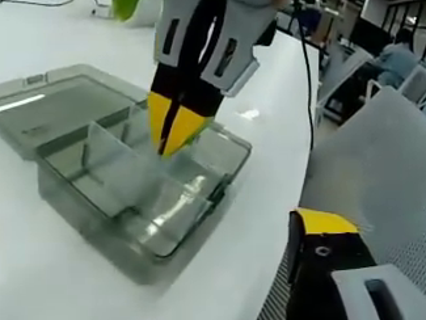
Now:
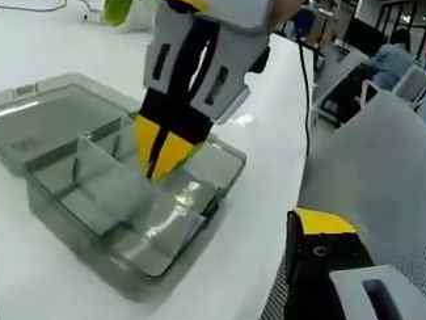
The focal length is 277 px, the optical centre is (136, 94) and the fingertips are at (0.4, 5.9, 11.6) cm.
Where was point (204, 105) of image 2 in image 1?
[214, 77]
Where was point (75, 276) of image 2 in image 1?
[83, 259]
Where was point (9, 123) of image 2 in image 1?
[20, 112]
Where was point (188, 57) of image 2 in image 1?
[196, 31]
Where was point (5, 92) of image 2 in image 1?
[16, 81]
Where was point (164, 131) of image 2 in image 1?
[175, 105]
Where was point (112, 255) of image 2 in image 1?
[121, 237]
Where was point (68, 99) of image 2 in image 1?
[77, 88]
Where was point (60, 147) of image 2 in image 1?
[71, 132]
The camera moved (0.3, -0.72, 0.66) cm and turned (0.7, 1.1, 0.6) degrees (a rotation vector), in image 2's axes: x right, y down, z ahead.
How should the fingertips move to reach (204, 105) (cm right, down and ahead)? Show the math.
In image 1: (214, 77)
Lens distortion: too large to triangulate
Depth by eye ≈ 17.4 cm
Right of the camera = (x - centre x) · depth / focal length = (204 - 136) · 17.4 / 277 = 4.3 cm
Down from the camera = (y - centre y) · depth / focal length = (105 - 94) · 17.4 / 277 = 0.7 cm
From the fingertips = (right, down, depth) - fingertips = (4.3, 0.7, 17.4) - (0.4, 5.9, 11.6) = (3.9, -5.2, 5.8) cm
Would the fingertips close on that exact spot? no
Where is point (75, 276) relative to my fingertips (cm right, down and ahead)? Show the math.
In image 1: (83, 259)
Lens distortion: too large to triangulate
Depth by eye ≈ 15.1 cm
Right of the camera ≈ -4.1 cm
Down from the camera ≈ 12.0 cm
From the fingertips = (right, down, depth) - fingertips = (-4.1, 12.0, 15.1) - (0.4, 5.9, 11.6) = (-4.5, 6.1, 3.5) cm
Would the fingertips close on that exact spot? no
